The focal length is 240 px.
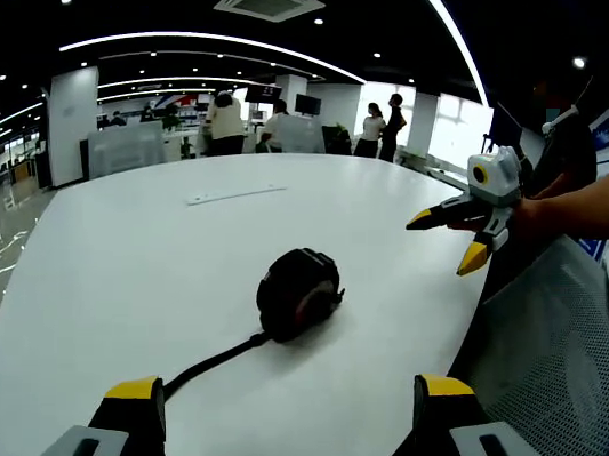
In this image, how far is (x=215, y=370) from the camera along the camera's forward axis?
18.5 centimetres

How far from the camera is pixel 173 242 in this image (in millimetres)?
370

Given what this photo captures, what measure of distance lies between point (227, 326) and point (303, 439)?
0.14 metres

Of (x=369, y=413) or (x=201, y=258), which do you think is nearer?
(x=369, y=413)

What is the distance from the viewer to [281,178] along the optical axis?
811mm

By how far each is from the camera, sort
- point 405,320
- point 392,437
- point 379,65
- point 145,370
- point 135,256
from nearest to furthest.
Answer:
point 392,437 < point 145,370 < point 405,320 < point 135,256 < point 379,65

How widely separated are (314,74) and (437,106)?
3390mm

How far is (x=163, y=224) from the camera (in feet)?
1.39

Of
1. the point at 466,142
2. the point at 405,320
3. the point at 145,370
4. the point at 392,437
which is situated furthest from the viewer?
the point at 466,142

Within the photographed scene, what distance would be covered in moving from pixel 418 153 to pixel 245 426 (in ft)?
19.23

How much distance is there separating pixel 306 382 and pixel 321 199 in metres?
0.52

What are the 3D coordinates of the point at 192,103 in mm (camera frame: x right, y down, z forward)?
(-3118, -3678, 5785)

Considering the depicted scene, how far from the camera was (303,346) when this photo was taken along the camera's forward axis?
0.23m

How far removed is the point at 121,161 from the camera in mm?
999

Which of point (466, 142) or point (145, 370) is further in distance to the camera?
point (466, 142)

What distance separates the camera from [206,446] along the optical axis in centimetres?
11.7

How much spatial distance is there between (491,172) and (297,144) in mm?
1735

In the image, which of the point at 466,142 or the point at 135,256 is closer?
the point at 135,256

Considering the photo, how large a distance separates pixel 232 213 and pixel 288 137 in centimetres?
143.7

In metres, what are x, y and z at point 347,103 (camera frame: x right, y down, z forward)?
(1.229, -3.583, 6.215)

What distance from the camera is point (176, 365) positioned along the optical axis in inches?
7.07

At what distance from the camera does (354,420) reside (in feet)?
0.51

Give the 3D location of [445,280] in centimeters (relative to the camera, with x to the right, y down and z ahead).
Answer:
(25.6, 8.7, 38.0)
